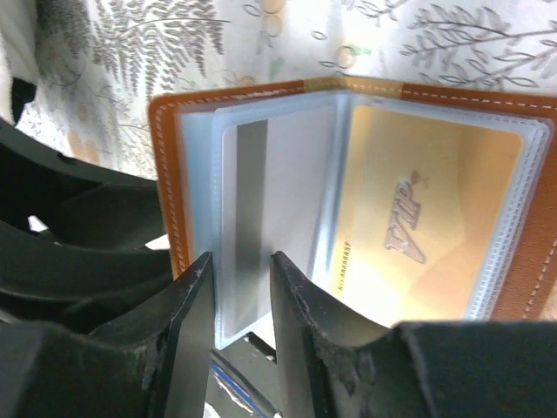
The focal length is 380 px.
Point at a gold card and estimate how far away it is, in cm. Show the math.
Position in the image: (429, 165)
Opposite edges: (340, 209), (490, 236)
Apparent size = √((490 - 340)² + (236 - 209)²) = 152 px
Physical size ≈ 5.6 cm
Distance = focal length · physical size / apparent size = 380 · 5.6 / 152 = 14.0 cm
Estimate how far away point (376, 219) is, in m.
0.15
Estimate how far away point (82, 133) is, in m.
0.36
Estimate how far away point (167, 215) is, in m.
0.13
